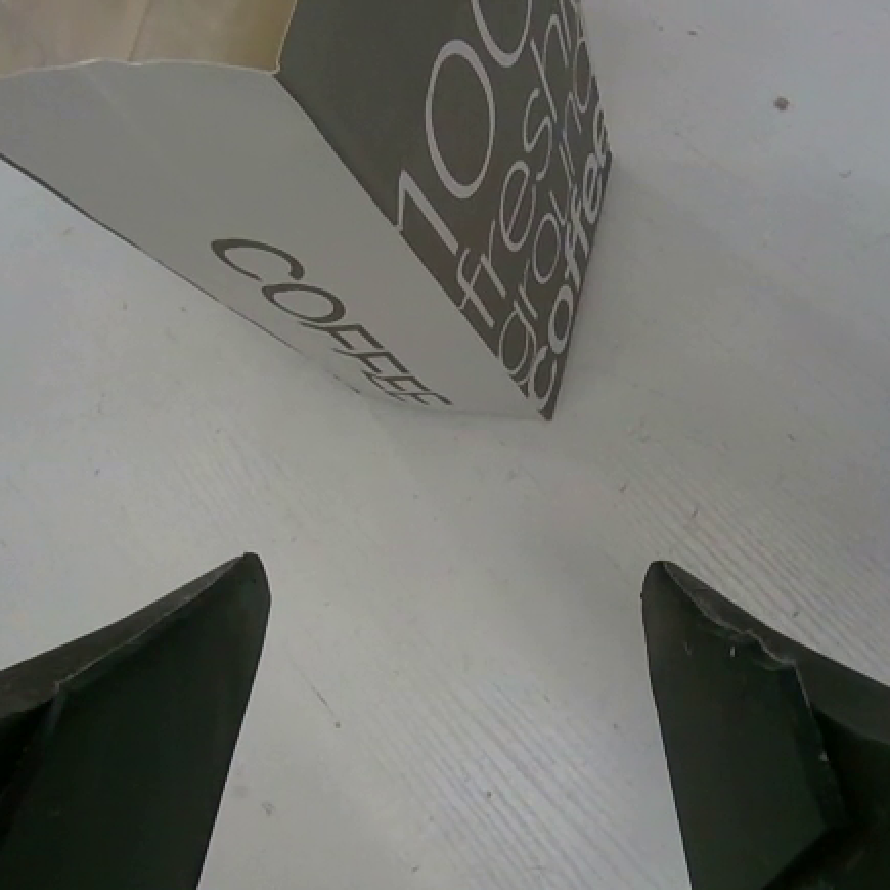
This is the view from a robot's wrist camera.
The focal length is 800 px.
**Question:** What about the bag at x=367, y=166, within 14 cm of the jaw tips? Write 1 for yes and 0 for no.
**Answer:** 1

